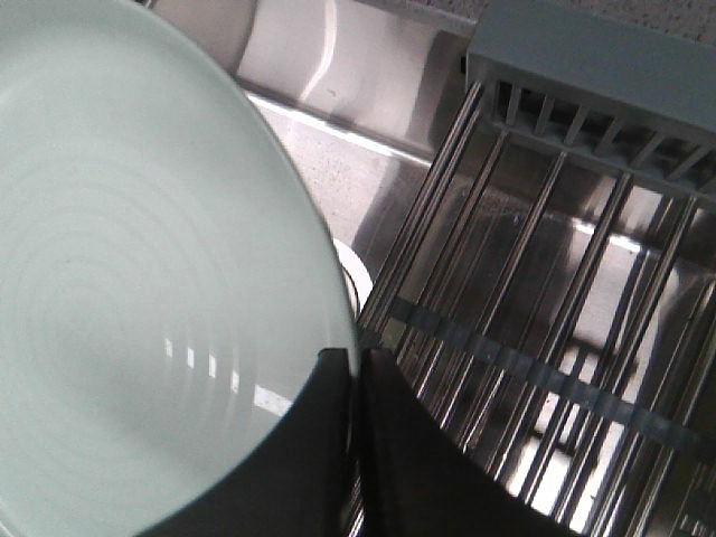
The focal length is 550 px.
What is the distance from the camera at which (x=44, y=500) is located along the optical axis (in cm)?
16.6

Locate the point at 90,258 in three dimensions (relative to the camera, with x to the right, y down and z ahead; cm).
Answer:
(-7.6, 0.2, 15.7)

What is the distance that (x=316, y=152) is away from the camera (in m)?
0.490

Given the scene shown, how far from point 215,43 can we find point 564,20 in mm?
263

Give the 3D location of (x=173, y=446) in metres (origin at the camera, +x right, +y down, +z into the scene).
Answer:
(-0.051, 0.054, 0.152)

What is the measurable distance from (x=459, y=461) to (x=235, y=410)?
84mm

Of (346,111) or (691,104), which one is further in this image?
(346,111)

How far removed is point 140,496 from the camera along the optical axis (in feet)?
0.507

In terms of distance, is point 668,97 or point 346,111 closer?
point 668,97

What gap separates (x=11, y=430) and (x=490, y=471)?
0.704 ft

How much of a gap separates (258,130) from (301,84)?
34.1 cm

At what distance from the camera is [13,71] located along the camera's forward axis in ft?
0.503

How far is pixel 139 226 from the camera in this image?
0.492 ft

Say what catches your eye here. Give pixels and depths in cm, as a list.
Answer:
- plate (134, 291): 15.3 cm

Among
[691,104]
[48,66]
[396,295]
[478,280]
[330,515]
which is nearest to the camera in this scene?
[330,515]

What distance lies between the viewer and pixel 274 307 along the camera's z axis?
0.450 ft

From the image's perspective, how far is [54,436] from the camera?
166 mm

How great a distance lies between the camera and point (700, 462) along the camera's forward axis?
11.34 inches
